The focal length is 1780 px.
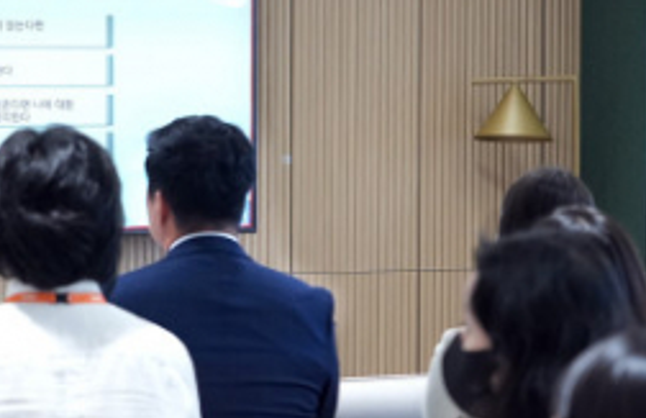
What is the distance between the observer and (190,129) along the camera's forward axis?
3.67 meters

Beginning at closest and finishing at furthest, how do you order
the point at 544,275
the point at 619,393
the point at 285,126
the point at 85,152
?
1. the point at 619,393
2. the point at 544,275
3. the point at 85,152
4. the point at 285,126

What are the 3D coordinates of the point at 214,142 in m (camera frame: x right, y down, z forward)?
(-0.22, -0.14, 3.66)

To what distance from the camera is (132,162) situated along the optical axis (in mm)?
6344

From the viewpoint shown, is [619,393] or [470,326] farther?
[470,326]

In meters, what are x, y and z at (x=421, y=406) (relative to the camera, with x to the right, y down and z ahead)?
(0.20, 0.41, 3.70)

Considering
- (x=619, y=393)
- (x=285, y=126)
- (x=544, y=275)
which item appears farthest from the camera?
(x=285, y=126)

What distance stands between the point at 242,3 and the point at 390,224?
102 cm

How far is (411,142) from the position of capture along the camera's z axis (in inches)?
267

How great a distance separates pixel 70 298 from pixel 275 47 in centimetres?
381

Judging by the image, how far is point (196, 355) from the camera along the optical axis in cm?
337

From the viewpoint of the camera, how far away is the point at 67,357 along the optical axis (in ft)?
8.92

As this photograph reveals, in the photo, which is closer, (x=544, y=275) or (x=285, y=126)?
(x=544, y=275)

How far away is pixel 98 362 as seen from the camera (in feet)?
8.96

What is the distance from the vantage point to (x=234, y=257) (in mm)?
3502

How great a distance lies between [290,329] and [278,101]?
3.20 m

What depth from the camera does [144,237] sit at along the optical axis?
256 inches

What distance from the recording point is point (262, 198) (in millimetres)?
6568

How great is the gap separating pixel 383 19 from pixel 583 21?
830 mm

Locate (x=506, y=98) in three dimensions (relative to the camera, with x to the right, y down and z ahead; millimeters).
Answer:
(666, -402, 6606)

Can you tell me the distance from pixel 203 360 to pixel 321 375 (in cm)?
24

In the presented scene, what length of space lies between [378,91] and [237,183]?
10.2ft
